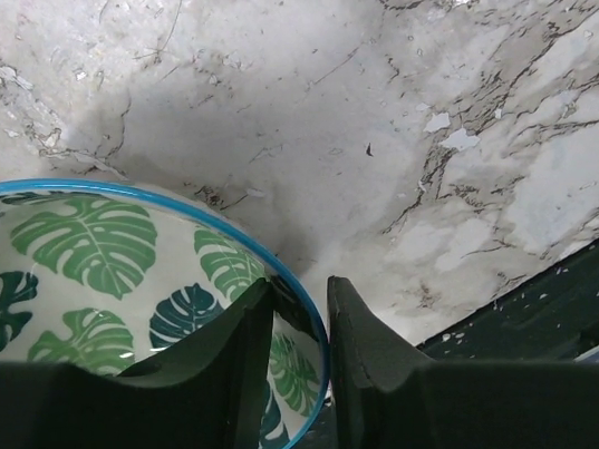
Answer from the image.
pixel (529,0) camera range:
5.0 in
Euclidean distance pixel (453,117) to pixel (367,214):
1.8 in
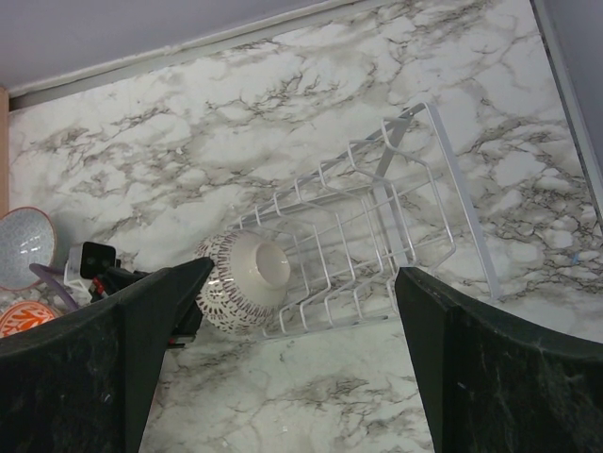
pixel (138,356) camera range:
4.4 in
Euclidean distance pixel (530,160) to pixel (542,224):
3.1 in
